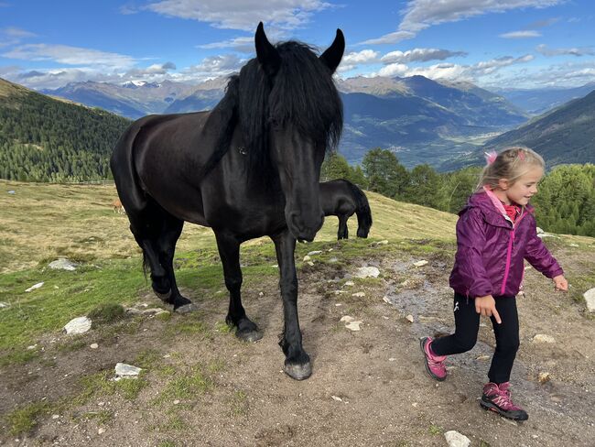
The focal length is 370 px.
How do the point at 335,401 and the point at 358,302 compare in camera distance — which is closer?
the point at 335,401

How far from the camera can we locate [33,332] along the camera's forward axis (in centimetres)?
607

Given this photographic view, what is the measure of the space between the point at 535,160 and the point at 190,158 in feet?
13.5

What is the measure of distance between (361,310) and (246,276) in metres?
3.10

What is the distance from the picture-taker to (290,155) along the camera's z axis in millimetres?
3537

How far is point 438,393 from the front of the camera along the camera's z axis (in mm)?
4281

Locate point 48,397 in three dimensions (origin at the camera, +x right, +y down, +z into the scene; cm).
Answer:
(-285, 200, 425)

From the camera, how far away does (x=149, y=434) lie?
3674 millimetres

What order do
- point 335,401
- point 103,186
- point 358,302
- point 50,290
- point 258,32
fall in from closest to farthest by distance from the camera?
point 258,32
point 335,401
point 358,302
point 50,290
point 103,186

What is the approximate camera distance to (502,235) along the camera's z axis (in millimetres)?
3852

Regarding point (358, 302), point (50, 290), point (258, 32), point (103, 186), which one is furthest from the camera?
point (103, 186)

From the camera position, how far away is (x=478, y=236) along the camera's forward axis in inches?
149

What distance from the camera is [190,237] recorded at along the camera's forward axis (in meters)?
27.9

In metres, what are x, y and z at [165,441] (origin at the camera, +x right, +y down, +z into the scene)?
(-1.27, 2.10, 3.57)

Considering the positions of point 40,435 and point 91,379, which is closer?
point 40,435

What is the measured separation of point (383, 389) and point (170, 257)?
4675 mm

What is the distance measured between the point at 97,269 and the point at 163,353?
9.29 m

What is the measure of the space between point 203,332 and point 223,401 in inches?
66.4

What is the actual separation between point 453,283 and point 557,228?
302 ft

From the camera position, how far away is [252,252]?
1220 centimetres

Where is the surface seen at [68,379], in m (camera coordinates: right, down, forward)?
(-2.85, 1.94, 4.61)

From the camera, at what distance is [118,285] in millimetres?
8688

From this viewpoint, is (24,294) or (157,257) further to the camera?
(24,294)
